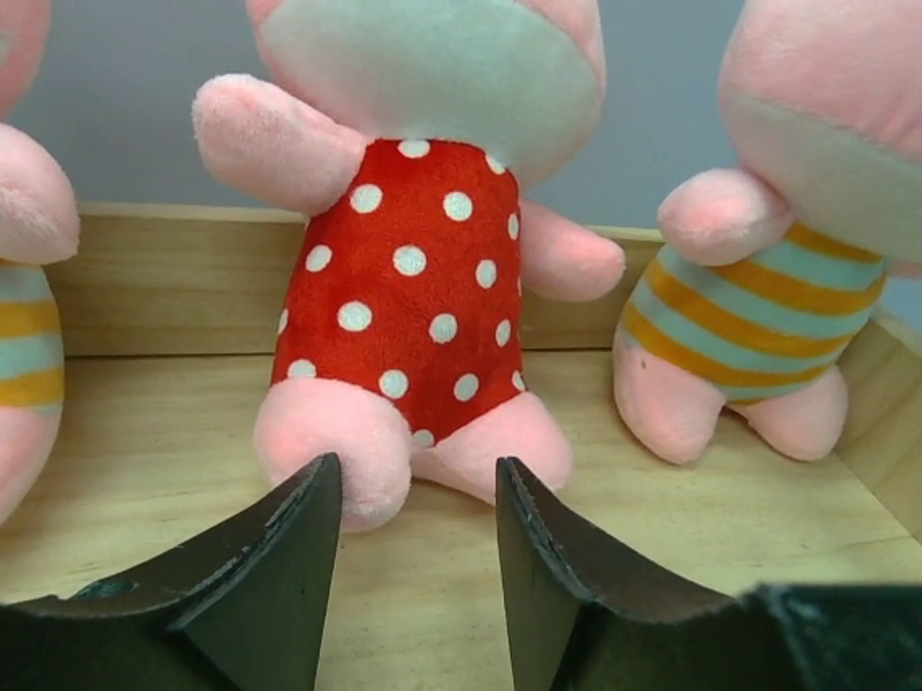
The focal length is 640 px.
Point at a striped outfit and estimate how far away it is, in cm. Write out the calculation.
Position in the image: (759, 323)
Edge pixels: (664, 247), (842, 350)
Apparent size = √((842 - 664)² + (350 - 247)²) = 206 px
Actual size ≈ 7.1 cm
Depth = focal length × actual size / apparent size = 640 × 7.1 / 206 = 22.1 cm
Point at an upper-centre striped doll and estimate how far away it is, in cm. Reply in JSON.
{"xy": [842, 92], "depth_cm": 15.2}
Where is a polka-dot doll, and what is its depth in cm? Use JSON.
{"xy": [404, 128], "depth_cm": 16.0}
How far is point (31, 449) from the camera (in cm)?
15.4
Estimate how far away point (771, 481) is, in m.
0.235
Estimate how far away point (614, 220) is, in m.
0.397
